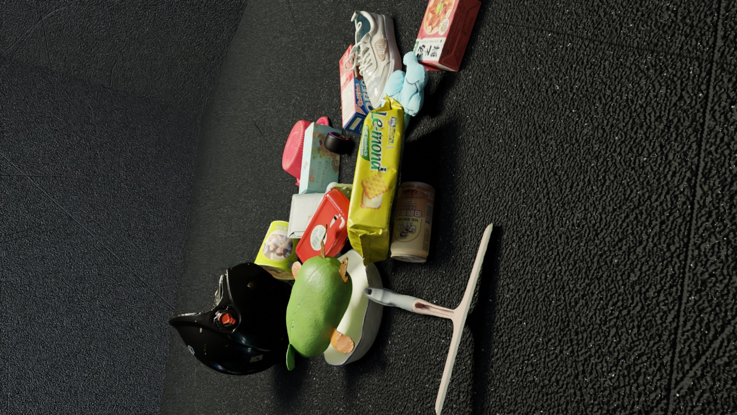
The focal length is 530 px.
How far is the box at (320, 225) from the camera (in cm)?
100.0
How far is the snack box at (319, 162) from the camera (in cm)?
120.9
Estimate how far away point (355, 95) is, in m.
1.107
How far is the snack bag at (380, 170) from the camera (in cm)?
85.2
